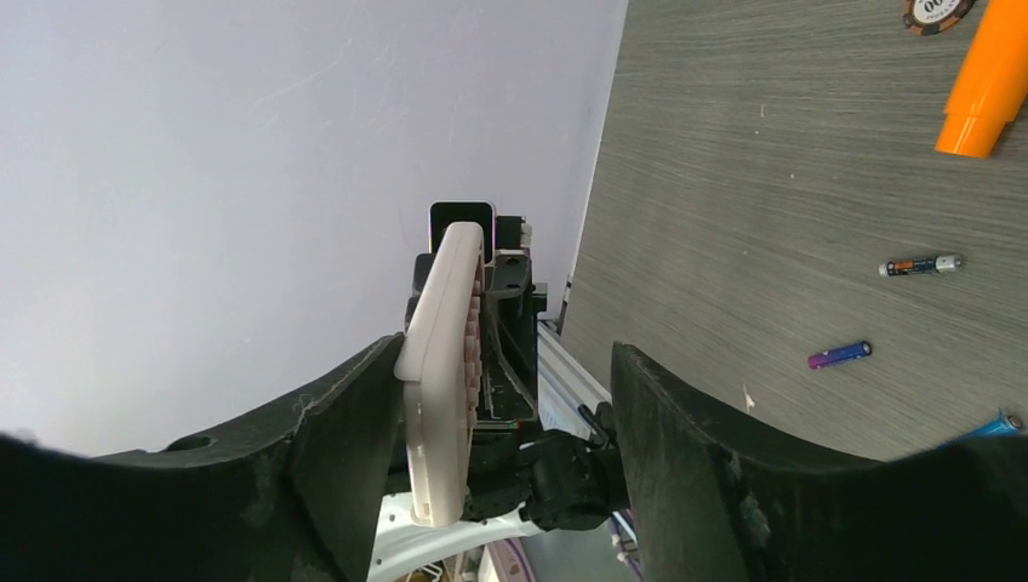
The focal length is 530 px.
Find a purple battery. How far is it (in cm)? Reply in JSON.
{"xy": [858, 351], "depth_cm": 35.3}
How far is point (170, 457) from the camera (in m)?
0.063
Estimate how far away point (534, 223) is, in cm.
75.4
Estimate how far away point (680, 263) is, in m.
0.527
